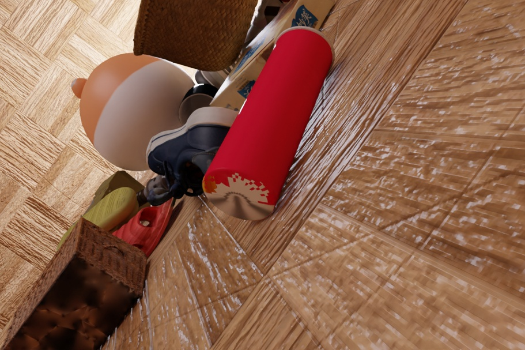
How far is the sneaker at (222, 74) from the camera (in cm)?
120.5
